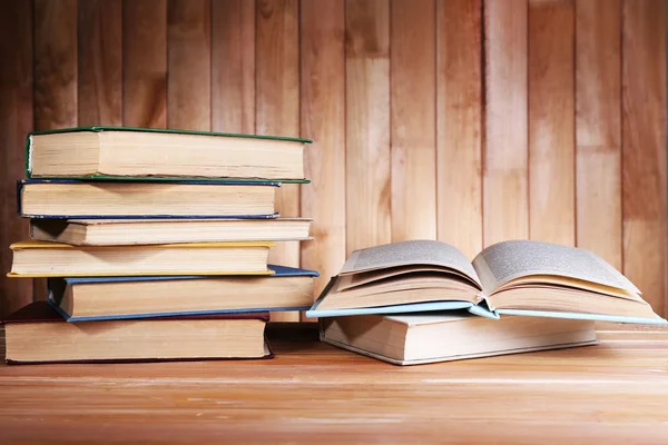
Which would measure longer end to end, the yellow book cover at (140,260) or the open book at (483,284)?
open book

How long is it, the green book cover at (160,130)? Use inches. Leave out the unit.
8.2

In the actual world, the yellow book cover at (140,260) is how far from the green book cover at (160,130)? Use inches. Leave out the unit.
3.9

